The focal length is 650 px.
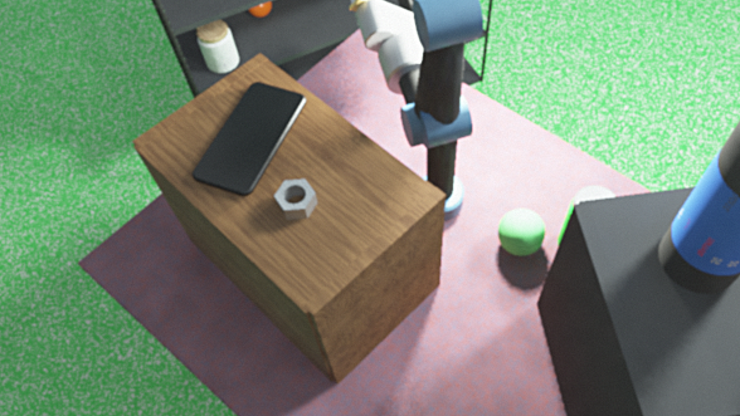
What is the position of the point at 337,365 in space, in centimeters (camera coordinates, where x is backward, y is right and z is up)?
(-79.7, -3.9, -19.4)

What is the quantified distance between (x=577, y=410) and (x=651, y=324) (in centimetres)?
20.4

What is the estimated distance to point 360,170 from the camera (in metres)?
0.74

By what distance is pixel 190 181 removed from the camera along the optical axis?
0.75 metres

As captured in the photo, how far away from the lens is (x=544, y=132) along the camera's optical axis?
3.427 ft

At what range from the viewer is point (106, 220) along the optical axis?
1.83 metres

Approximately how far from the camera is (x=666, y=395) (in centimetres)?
56.1

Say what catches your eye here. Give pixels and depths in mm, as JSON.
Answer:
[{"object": "ball", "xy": [521, 231], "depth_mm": 878}, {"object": "phone", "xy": [249, 138], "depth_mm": 767}]

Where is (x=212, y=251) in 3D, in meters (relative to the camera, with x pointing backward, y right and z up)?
(-0.880, -0.212, -0.059)

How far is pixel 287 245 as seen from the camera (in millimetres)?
696

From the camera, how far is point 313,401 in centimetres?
83.5

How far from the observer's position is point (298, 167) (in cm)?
75.1

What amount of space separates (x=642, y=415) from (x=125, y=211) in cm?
159.0
